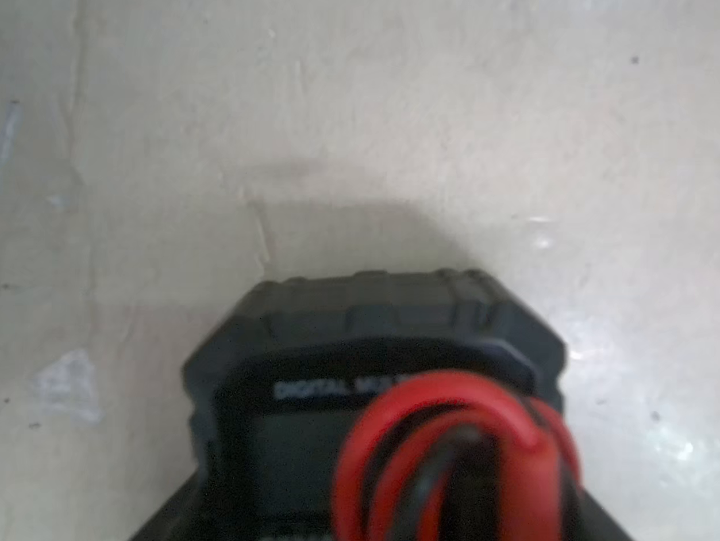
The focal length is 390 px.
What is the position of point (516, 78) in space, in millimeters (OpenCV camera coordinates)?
(32, -37, 76)

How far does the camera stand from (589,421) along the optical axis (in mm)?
92

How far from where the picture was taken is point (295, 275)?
87 mm

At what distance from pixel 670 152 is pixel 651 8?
28 mm

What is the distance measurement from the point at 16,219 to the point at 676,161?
0.142m

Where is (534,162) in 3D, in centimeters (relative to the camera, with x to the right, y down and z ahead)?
(3.7, -2.2, 7.9)

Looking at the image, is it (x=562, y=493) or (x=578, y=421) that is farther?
(x=578, y=421)

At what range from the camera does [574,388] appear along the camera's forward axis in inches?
3.54

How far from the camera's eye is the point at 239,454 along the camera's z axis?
0.089 meters

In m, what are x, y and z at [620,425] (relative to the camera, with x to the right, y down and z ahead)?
(0.064, 0.035, 0.092)

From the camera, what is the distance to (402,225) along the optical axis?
83 millimetres

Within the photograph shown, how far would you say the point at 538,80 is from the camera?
0.249 ft

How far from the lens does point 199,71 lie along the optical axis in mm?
79

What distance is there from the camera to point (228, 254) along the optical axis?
0.086m

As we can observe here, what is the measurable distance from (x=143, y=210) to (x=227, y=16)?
0.041 metres

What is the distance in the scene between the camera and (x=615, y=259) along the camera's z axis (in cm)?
8.3

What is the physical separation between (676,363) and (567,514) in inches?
1.91

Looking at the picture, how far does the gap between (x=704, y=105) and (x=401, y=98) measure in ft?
0.212

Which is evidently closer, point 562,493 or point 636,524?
point 562,493

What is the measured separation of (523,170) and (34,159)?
10.2 cm
